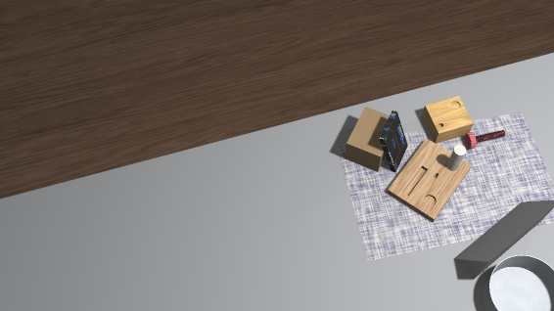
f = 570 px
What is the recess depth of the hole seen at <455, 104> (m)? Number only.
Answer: 0.003
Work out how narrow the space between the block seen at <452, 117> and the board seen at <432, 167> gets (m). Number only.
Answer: 0.007
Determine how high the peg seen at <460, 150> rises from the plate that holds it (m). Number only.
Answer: 0.055
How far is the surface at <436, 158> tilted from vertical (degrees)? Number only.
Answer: 90
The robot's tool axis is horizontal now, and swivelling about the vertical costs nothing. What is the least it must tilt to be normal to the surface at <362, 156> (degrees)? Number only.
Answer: 0
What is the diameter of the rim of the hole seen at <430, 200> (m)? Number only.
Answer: 0.020
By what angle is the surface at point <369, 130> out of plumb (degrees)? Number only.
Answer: 90
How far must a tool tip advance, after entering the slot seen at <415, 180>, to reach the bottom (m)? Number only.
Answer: 0.009
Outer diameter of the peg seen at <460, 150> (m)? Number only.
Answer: 0.020
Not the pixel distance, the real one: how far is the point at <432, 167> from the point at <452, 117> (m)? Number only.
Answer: 0.097
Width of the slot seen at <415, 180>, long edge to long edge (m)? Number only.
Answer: 0.012
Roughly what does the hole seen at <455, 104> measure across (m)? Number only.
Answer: 0.016
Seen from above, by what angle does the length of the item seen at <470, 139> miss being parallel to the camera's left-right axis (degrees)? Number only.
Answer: 12
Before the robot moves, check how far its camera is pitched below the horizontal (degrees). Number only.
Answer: 61
